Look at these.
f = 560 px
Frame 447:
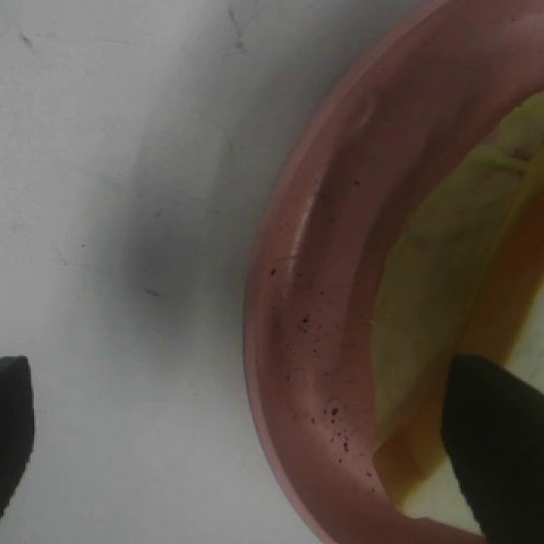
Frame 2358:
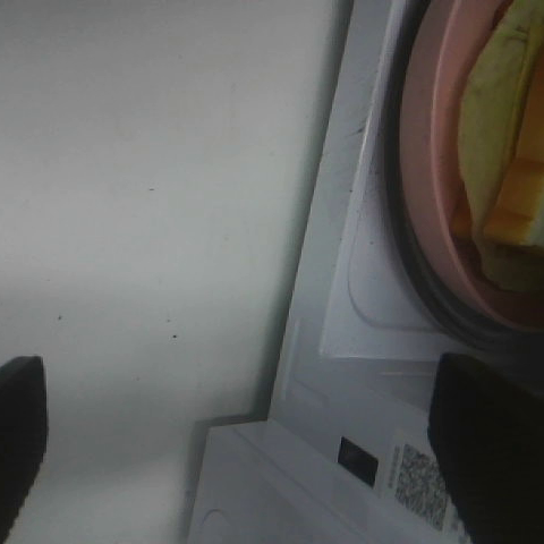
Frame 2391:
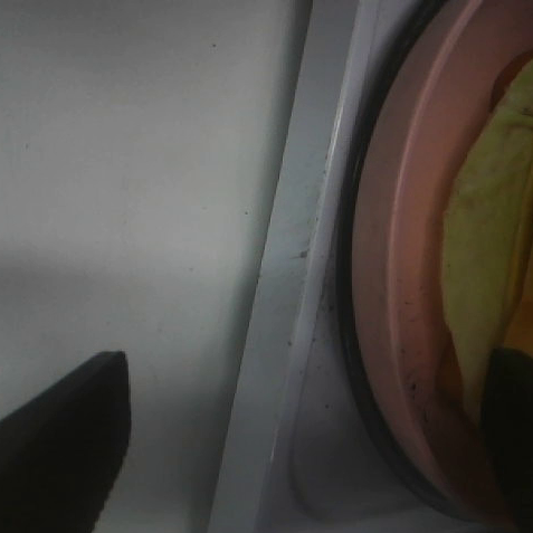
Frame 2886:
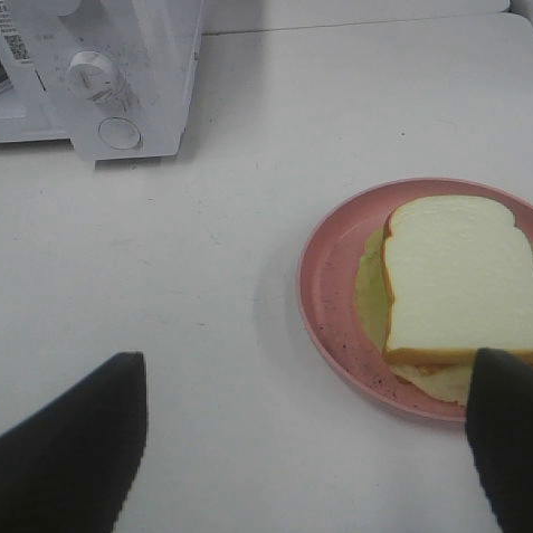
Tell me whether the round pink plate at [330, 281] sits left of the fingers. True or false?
false

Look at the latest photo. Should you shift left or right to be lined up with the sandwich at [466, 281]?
right

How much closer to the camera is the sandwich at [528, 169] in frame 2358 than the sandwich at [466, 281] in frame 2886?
11 cm

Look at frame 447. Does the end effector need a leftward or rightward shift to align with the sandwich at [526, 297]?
right

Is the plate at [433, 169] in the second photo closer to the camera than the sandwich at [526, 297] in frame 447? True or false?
false

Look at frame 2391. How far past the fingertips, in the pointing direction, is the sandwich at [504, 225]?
approximately 8 cm

